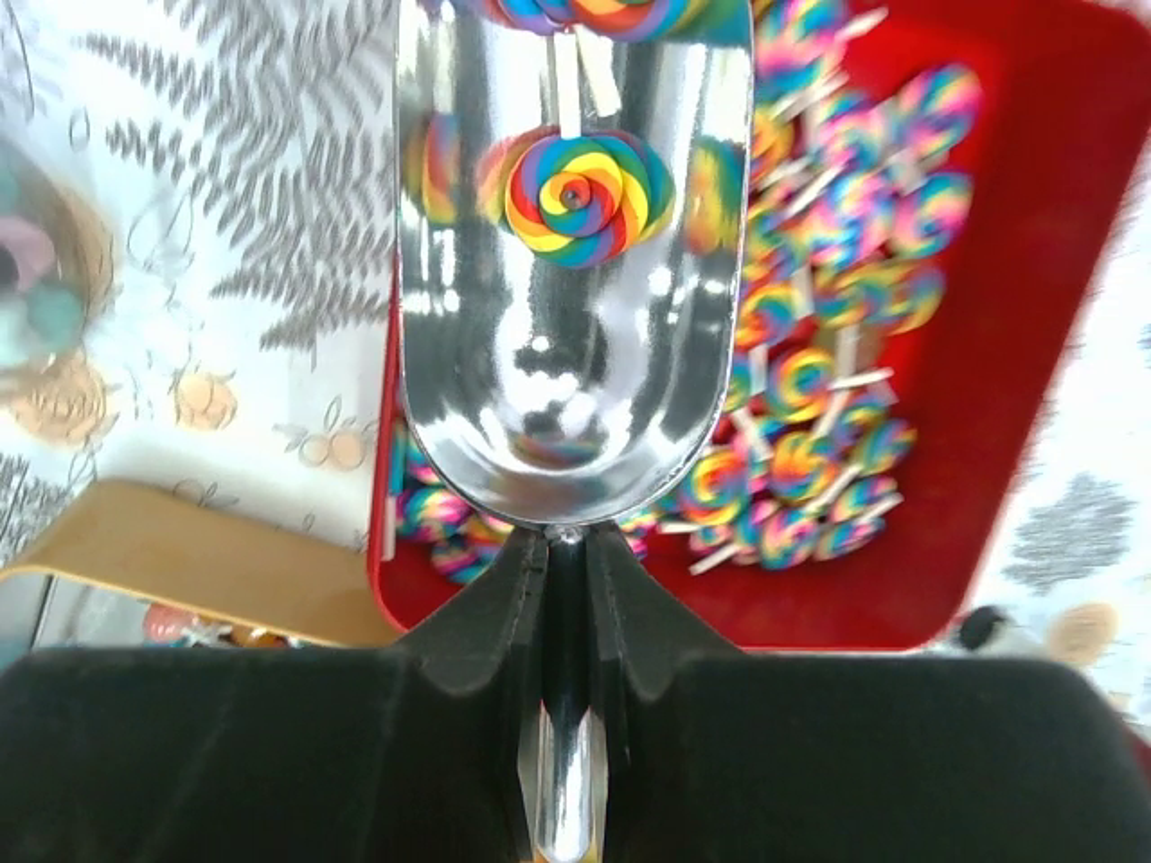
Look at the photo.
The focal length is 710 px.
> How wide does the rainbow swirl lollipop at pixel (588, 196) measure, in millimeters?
27 mm
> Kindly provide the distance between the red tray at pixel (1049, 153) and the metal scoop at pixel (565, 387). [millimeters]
174 mm
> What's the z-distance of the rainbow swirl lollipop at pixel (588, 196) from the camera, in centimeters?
11.1 cm
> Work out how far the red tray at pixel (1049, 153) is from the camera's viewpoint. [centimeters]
19.9 cm
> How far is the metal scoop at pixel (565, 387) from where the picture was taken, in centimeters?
12.0 cm
